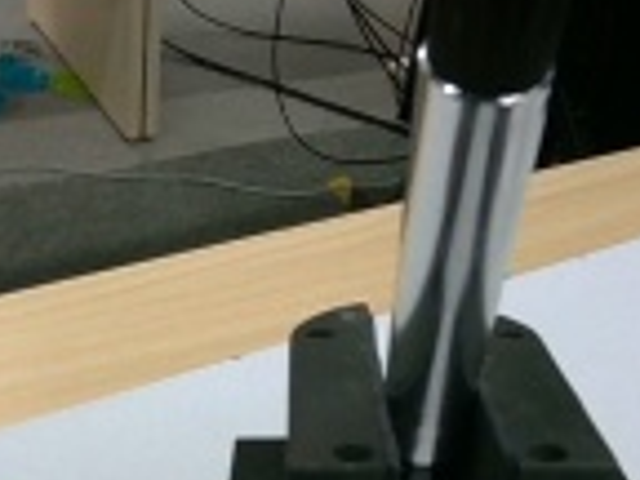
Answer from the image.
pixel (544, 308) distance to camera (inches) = 18.0
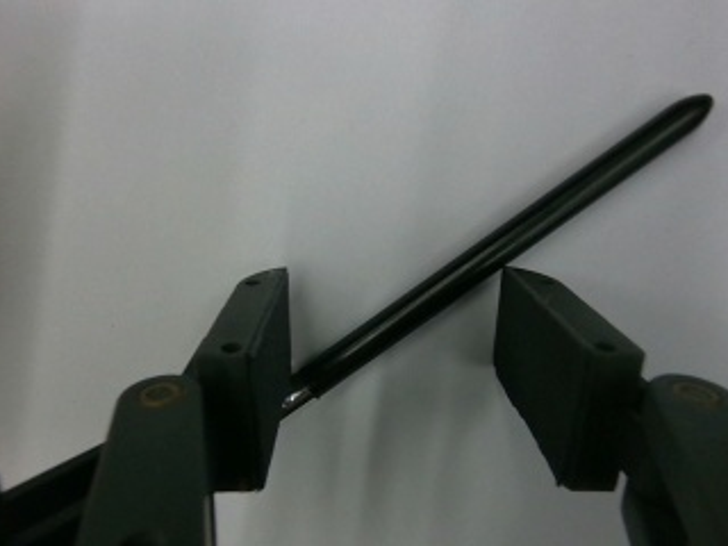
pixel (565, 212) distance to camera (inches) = 4.1
